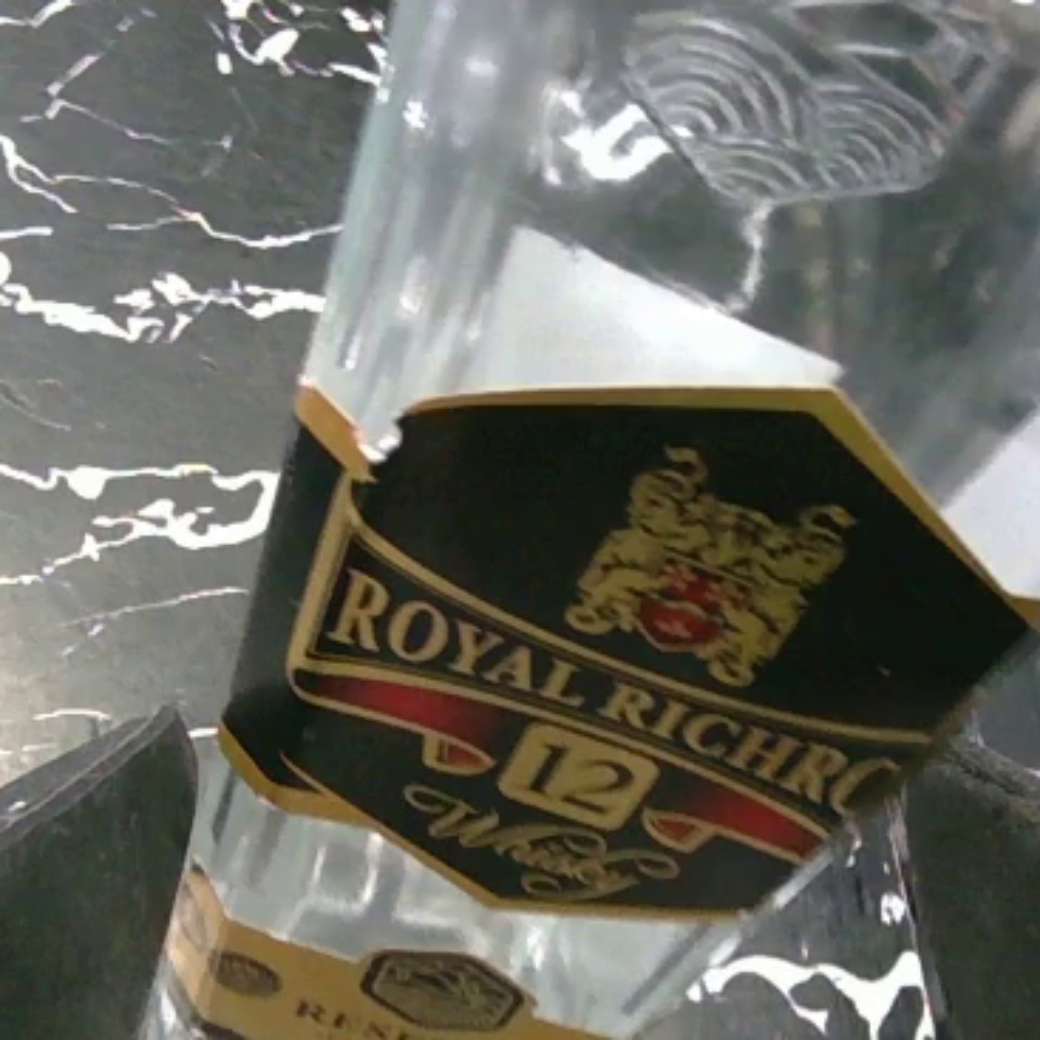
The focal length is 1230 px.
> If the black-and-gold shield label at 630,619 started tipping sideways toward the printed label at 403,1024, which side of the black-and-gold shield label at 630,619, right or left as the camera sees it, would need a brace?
left
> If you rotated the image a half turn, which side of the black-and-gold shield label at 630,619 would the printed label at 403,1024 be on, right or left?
right
